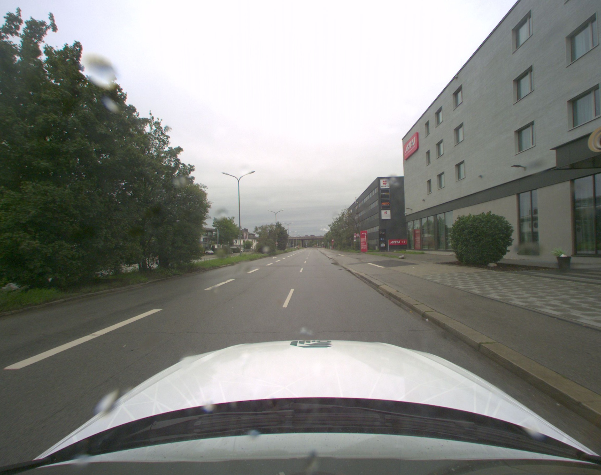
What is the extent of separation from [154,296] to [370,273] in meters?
9.00

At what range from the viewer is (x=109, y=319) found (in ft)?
17.9

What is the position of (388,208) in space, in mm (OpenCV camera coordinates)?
(14773, -4728, 41304)

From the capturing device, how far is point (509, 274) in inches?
345

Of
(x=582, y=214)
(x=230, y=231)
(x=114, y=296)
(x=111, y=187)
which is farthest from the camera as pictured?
(x=230, y=231)

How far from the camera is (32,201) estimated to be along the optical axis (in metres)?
7.20

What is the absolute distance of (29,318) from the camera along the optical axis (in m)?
5.77

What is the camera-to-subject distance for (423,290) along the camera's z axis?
287 inches

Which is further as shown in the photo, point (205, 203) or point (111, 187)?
point (205, 203)

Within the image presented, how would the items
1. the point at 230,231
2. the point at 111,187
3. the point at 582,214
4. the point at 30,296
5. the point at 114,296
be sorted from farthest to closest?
the point at 230,231 → the point at 582,214 → the point at 111,187 → the point at 114,296 → the point at 30,296

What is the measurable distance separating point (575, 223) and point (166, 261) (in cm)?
2083

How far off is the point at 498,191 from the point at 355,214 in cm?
3786

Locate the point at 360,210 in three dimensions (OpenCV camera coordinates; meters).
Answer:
(11.80, -5.20, 48.71)

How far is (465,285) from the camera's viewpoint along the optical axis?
25.0ft

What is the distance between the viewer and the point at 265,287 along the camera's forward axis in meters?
9.58

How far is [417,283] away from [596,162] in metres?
8.83

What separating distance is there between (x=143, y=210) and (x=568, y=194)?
19.8 meters

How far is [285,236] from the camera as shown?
2618 inches

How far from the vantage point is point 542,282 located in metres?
7.05

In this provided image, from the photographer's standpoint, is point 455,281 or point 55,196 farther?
point 455,281

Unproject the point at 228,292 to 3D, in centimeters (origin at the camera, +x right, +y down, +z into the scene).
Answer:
(-240, 185, 851)

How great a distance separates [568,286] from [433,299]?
353cm

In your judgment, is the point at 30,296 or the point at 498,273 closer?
the point at 30,296
